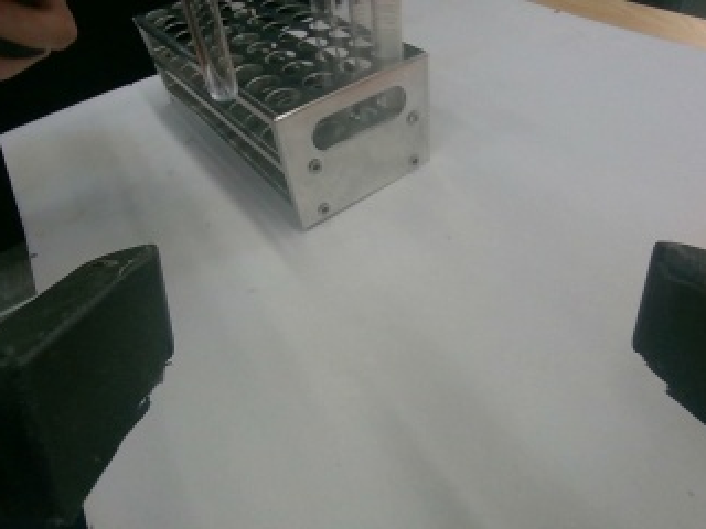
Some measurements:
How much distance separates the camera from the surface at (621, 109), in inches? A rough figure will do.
Approximately 13 inches

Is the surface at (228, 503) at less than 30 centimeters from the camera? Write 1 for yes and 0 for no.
1

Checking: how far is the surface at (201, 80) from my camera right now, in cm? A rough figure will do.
Approximately 32 centimeters

